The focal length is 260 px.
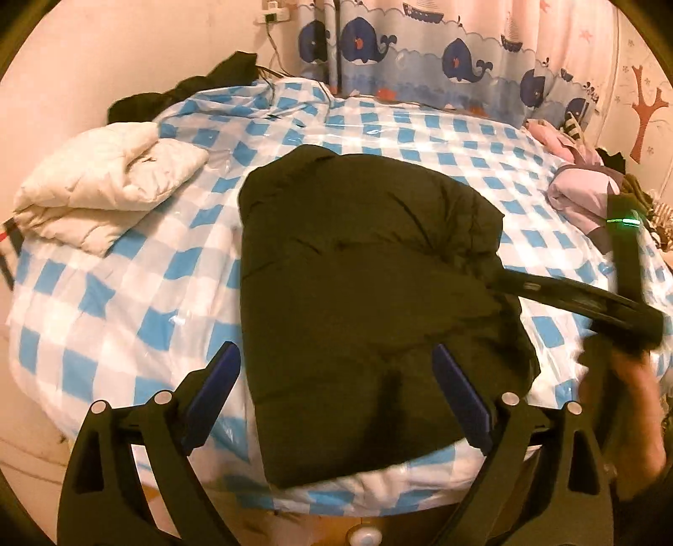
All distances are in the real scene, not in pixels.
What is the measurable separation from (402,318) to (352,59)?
1.148 m

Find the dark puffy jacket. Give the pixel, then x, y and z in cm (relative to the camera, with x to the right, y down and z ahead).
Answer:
(370, 294), at (2.5, 1.3, 18.1)

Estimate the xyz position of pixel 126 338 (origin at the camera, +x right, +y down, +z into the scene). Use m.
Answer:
(-0.255, 0.077, 0.235)

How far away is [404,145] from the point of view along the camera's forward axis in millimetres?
702

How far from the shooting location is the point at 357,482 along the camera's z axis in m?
0.219

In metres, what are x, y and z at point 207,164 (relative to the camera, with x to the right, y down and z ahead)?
(-0.286, -0.252, 0.498)

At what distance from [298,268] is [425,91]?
1197 millimetres

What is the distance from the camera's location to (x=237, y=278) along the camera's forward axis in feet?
1.156

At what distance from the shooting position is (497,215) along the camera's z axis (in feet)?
0.859

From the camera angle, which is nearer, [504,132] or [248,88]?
[248,88]

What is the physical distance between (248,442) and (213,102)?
74.8cm

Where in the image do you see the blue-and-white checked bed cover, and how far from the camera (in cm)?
(126, 286), 27.6 cm

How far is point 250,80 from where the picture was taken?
594mm

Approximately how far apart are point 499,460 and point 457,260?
0.688ft

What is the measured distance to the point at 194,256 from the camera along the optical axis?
0.355m

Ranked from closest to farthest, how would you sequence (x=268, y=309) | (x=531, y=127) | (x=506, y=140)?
(x=268, y=309) → (x=506, y=140) → (x=531, y=127)

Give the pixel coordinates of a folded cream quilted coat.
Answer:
[105, 189]

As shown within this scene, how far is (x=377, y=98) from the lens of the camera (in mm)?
969

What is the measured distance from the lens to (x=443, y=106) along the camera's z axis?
0.974 m
